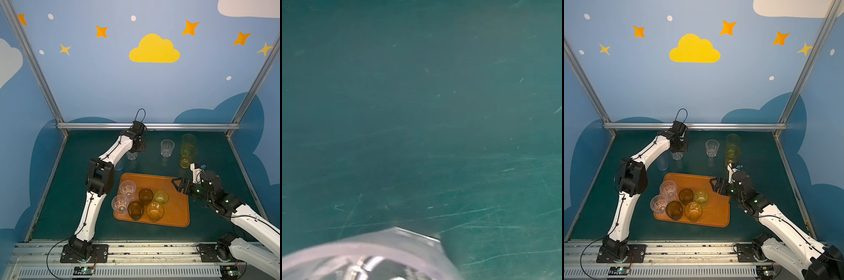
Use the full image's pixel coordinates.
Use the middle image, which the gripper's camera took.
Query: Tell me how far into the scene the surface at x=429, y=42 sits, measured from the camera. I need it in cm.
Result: 18.0
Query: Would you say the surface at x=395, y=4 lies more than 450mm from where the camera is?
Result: no
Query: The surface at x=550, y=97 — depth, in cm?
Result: 16.5
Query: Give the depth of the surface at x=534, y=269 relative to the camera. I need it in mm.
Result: 150
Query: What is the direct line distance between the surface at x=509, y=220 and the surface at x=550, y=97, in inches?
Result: 3.0
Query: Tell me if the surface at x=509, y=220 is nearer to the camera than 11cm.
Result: no
